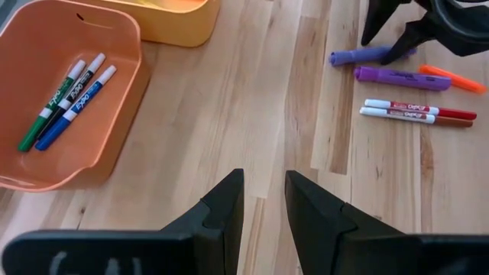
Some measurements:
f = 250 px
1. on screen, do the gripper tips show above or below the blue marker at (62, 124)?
below
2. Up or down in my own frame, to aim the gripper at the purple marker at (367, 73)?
up
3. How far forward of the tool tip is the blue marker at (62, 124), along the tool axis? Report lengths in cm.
approximately 19.3 cm
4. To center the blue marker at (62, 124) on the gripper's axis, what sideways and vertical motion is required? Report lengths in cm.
left: 23.8 cm / down: 3.0 cm
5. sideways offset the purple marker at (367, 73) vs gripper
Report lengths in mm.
right: 150 mm
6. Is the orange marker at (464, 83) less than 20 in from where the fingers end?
yep
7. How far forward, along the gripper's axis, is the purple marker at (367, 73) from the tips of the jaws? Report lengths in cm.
approximately 24.0 cm
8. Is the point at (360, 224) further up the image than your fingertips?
nope
